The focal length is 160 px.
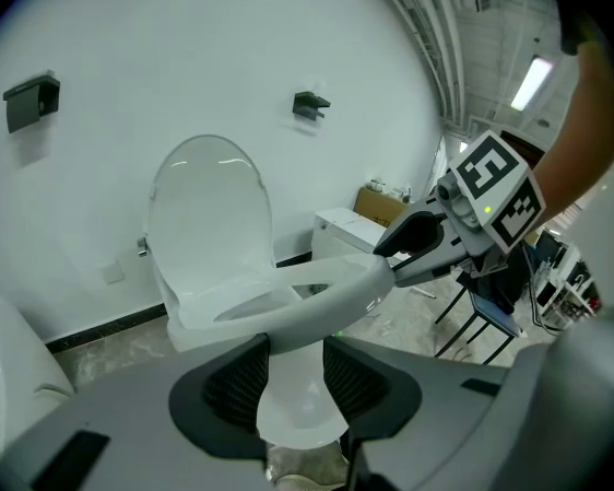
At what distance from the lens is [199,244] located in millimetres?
379

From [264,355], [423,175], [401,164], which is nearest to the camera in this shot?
[264,355]

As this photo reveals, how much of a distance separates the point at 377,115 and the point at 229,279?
160.1cm

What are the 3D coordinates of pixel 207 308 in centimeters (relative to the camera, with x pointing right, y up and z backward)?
(-25.9, -16.5, -36.9)

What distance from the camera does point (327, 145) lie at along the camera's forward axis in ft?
3.158

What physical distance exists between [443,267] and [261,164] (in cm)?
80.3

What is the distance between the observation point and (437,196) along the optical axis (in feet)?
0.576

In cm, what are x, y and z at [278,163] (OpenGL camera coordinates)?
(-14.4, 42.3, -79.6)

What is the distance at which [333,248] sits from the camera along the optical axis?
3.081 feet

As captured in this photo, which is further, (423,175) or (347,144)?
(423,175)

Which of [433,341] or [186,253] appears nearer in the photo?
[186,253]

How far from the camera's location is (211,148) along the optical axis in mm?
337

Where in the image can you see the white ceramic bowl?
[292,410]

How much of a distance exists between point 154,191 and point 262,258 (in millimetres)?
362

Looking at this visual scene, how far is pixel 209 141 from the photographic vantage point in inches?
12.92

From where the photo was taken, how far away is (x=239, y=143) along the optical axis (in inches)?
24.28

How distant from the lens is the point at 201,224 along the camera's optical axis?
37.4 centimetres

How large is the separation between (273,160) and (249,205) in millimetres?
437
